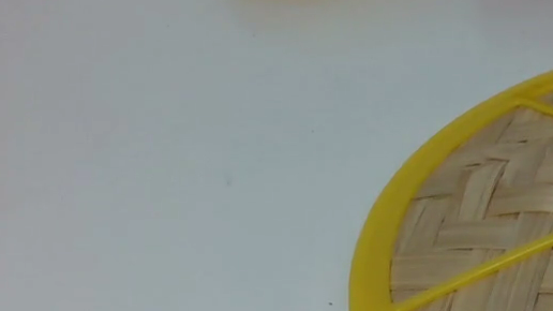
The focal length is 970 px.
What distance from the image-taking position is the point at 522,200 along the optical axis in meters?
0.313

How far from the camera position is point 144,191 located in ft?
1.360

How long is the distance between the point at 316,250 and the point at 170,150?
0.341 ft

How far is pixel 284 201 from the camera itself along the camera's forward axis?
387 millimetres

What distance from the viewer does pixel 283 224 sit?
1.233 feet

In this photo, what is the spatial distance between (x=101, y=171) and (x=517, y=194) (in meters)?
0.196

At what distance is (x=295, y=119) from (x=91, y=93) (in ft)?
0.376

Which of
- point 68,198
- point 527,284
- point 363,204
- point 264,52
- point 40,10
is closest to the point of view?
point 527,284

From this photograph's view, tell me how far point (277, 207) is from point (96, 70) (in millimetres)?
165

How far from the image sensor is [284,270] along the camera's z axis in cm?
35.5

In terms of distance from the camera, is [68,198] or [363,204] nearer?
[363,204]

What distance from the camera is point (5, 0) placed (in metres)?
0.599

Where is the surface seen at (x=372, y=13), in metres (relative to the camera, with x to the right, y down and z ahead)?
(0.048, -0.071, 0.488)

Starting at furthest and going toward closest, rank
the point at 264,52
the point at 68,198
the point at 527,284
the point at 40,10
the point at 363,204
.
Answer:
the point at 40,10, the point at 264,52, the point at 68,198, the point at 363,204, the point at 527,284

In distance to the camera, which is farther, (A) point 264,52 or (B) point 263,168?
(A) point 264,52

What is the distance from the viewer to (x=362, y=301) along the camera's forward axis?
1.016 feet

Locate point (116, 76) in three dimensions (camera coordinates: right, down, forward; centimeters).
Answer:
(-7.9, -3.9, 49.7)

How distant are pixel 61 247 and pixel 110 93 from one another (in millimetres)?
109

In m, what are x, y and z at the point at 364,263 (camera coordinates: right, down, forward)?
(0.030, 0.036, 0.323)

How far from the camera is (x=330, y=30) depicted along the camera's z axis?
48.4 centimetres

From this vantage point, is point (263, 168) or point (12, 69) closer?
point (263, 168)

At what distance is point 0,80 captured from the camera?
521 mm

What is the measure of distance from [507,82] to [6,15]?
12.07 inches
